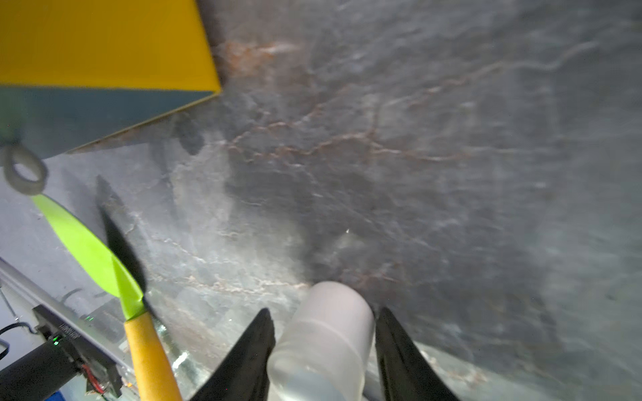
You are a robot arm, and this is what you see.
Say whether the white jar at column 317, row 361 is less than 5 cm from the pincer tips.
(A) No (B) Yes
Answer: (B)
